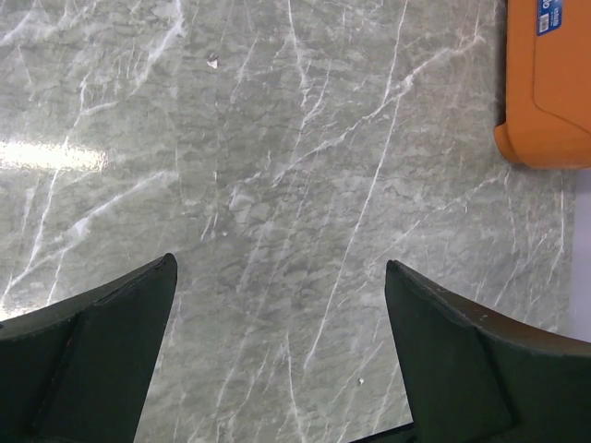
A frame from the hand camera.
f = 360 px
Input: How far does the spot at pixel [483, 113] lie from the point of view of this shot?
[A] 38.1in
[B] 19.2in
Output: B
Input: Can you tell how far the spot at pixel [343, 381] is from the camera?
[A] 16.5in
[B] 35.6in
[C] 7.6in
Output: A
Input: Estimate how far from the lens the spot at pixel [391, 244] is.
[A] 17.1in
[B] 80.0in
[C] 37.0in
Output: A
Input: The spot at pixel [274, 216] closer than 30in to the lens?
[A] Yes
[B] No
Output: A
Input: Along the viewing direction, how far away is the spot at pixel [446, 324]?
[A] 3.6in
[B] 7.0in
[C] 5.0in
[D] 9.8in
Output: A
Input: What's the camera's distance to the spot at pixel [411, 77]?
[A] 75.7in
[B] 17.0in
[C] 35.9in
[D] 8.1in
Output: B
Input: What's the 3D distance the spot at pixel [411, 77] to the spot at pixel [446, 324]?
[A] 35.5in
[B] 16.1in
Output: B
